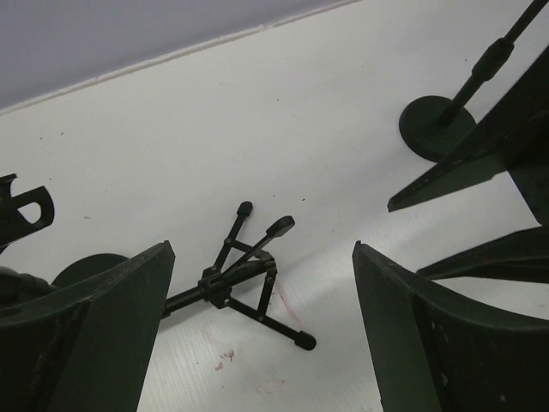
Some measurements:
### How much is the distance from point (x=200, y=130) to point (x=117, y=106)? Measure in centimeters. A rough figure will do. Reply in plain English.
About 13 centimetres.

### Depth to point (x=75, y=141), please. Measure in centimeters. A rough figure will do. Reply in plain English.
45 centimetres from the camera.

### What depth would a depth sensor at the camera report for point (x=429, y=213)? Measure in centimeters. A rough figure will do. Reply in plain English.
The depth is 43 centimetres.

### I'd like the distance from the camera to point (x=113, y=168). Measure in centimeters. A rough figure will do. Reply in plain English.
Depth: 43 centimetres.

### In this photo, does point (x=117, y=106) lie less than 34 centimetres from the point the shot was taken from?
nope

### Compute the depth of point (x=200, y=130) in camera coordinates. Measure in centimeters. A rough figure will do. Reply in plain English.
Maybe 46 centimetres.

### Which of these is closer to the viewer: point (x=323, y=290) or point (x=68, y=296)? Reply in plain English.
Point (x=68, y=296), it seems.

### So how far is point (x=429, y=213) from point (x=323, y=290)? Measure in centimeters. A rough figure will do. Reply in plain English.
It comes to 17 centimetres.

